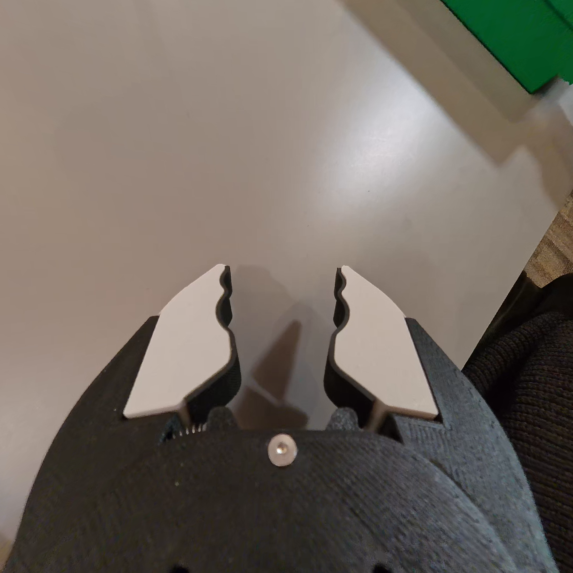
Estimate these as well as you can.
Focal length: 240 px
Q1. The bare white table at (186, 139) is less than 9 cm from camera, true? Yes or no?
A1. no

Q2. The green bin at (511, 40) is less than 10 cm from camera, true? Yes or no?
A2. no

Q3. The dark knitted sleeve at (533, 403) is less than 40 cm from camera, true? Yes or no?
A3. yes

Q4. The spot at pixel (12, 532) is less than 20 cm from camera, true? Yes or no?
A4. yes

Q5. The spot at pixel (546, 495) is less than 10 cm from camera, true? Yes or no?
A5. no

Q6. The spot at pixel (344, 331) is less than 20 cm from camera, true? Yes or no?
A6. yes

